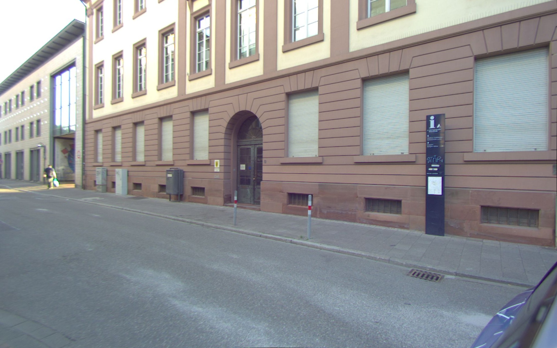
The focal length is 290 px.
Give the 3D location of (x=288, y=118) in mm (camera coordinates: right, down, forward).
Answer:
(481, -1771, 10065)

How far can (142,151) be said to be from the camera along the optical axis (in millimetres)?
16327

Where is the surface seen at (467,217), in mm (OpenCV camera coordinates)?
(4503, 1061, 6736)

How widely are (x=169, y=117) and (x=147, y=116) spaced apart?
5.53 ft

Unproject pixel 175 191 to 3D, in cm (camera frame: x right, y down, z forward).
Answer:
(-454, 92, 1310)

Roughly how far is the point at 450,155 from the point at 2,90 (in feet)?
169

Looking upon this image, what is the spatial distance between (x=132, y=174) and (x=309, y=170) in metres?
11.7

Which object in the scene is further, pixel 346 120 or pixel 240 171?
pixel 240 171

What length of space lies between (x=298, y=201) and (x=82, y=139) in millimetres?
18845

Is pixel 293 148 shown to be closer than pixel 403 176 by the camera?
No

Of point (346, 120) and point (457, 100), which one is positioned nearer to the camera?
point (457, 100)

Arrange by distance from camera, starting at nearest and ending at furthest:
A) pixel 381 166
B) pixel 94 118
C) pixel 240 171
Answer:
pixel 381 166 < pixel 240 171 < pixel 94 118

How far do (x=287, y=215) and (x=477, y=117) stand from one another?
572cm

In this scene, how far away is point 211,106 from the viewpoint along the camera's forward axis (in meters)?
12.3

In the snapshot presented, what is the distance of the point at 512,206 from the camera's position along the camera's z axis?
6.34 m

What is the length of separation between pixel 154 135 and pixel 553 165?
15.2 metres

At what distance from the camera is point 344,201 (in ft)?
28.2

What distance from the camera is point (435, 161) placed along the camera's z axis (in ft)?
22.5

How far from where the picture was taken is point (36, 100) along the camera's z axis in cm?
2827

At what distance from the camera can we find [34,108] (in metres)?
28.9

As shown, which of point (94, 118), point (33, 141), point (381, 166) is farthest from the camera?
point (33, 141)

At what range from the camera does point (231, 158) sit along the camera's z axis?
478 inches

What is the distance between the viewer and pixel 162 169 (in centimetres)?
1465
